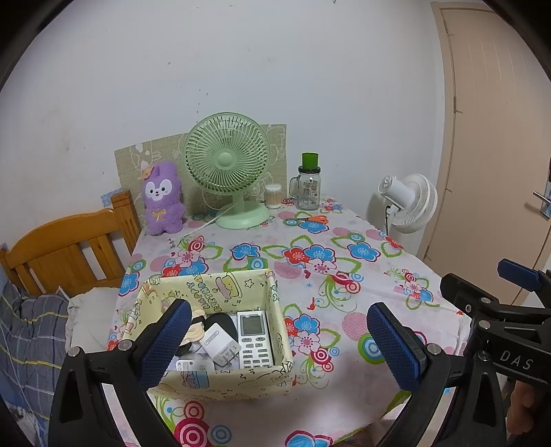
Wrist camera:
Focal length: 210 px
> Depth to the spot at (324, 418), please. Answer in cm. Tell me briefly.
Around 18.7 cm.
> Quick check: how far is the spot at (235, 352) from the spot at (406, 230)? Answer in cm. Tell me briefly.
Just about 86.3 cm.
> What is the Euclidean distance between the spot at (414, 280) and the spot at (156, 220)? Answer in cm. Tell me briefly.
Somewhere around 69.7 cm.
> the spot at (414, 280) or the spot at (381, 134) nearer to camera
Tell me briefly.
Should be the spot at (414, 280).
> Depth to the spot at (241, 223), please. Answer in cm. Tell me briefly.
Approximately 60.4 cm.
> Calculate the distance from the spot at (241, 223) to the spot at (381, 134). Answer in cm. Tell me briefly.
Just about 73.9 cm.
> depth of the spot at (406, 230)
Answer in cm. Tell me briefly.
It's 81.1 cm away.
